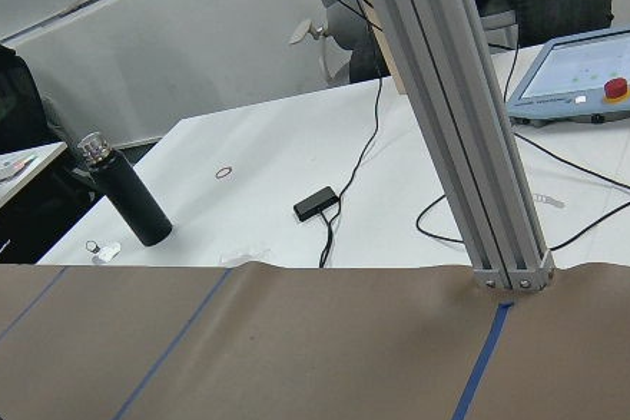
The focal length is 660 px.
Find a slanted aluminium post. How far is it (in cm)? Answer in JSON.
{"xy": [424, 6], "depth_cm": 45.6}
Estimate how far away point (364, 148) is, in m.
1.19
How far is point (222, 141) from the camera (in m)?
1.54
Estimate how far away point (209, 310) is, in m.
0.84
